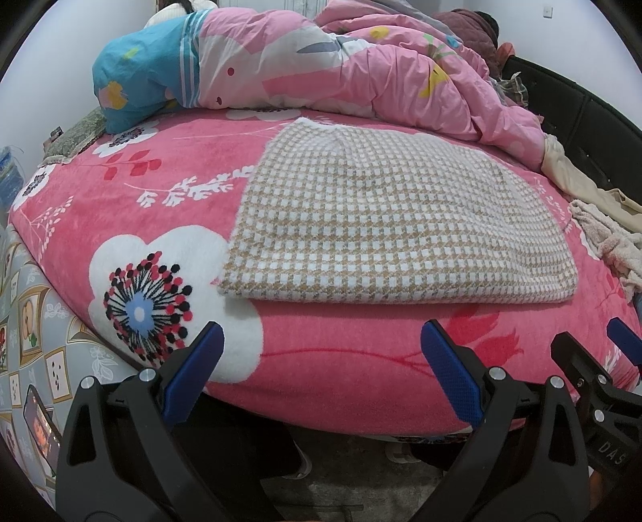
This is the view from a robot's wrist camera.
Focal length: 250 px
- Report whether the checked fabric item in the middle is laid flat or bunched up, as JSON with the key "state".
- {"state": "laid flat"}
- Which is closest to the camera between point x=376, y=431 and point x=254, y=137?
- point x=376, y=431
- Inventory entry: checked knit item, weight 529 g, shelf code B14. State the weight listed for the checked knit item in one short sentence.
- The listed weight is 529 g.
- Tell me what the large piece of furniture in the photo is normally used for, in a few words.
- Sleeping or resting on
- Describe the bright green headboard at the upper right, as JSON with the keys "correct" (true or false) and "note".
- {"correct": false, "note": "The headboard at the upper right is black, not bright green."}
